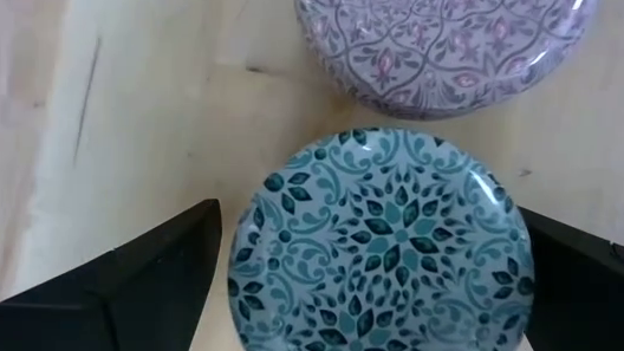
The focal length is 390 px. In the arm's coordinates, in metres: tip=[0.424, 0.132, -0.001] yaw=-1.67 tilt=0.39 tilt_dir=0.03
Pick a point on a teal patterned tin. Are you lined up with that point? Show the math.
Teal patterned tin: at (377, 251)
Where the gripper would land: (361, 219)
Gap right in the picture: about 0.002 m
Gap up in the picture: about -0.001 m
Picture right, in the arm's axes = (cos(yaw), sin(yaw)) = (cos(-1.67), sin(-1.67)) = (-0.099, -0.995)
Picture up, in the arm's axes = (-sin(yaw), cos(yaw)) = (0.995, -0.099)
Move = gap right * picture right + gap up * picture up = 0.002 * (-0.099, -0.995) + (-0.001) * (0.995, -0.099) = (-0.001, -0.002) m
New position = tip + move = (0.424, 0.132) + (-0.001, -0.002) = (0.423, 0.130) m
Distance to move = sqrt((-0.001)^2 + (-0.002)^2) = 0.002 m
Lined up (within 0.02 m)? 0.002 < 0.02, so yes
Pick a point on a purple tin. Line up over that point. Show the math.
Purple tin: at (449, 20)
Where the gripper would land: (361, 219)
Gap right in the picture: about 0.015 m
Gap up in the picture: about 0.043 m
Picture right, in the arm's axes = (cos(yaw), sin(yaw)) = (cos(-1.67), sin(-1.67)) = (-0.099, -0.995)
Picture up, in the arm's axes = (-sin(yaw), cos(yaw)) = (0.995, -0.099)
Move = gap right * picture right + gap up * picture up = 0.015 * (-0.099, -0.995) + 0.043 * (0.995, -0.099) = (0.041, -0.019) m
New position = tip + move = (0.424, 0.132) + (0.041, -0.019) = (0.465, 0.113) m
Distance to move = sqrt(0.041^2 + (-0.019)^2) = 0.045 m
Lined up to begin with (within 0.02 m)? 0.045 >= 0.02, so no
